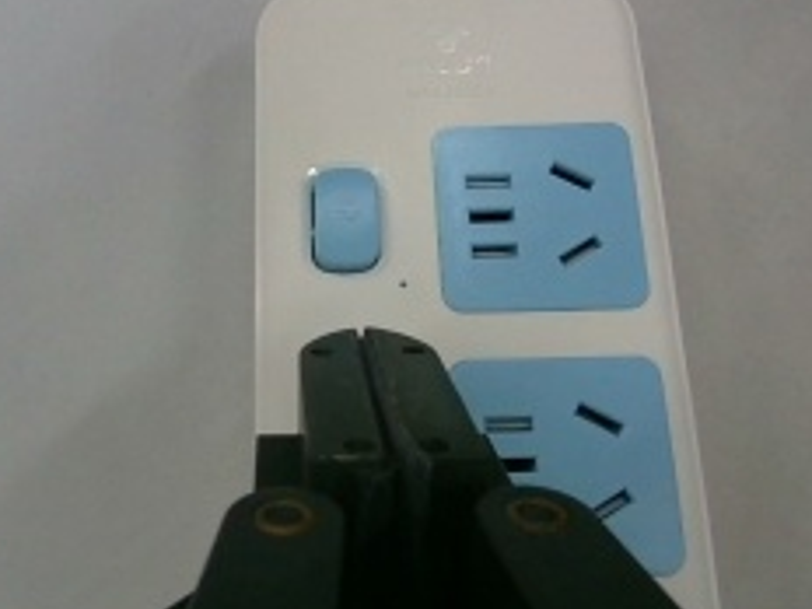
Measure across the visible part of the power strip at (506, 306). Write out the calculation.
Real size ≈ 6.8 cm
Opposite edges: (256, 339), (669, 286)
Apparent size = √((669 - 256)² + (339 - 286)²) = 416 px
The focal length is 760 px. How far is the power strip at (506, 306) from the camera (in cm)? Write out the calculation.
Distance from the camera = focal length · real size / apparent size = 760 · 6.8 / 416 = 12.4 cm
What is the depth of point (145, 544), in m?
0.144
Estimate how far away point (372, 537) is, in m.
0.075
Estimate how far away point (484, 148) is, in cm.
13.1
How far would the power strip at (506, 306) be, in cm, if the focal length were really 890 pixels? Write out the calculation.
Distance from the camera = focal length · real size / apparent size = 890 · 6.8 / 416 = 14.5 cm
